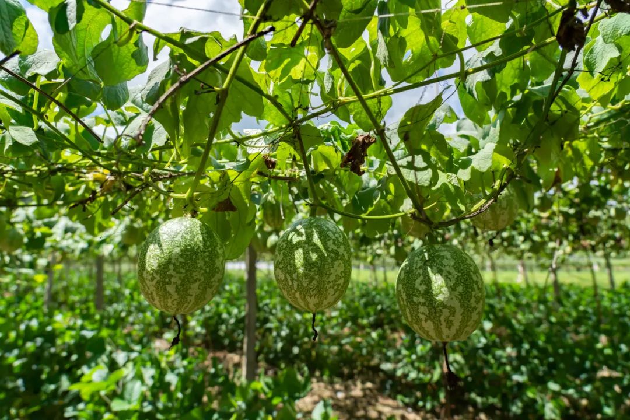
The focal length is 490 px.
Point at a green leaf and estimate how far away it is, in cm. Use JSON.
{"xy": [81, 42], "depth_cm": 89.9}
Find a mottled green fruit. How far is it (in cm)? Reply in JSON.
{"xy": [441, 293], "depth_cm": 95.5}
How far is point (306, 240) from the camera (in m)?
0.989
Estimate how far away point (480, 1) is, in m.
0.863
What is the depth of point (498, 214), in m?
1.347
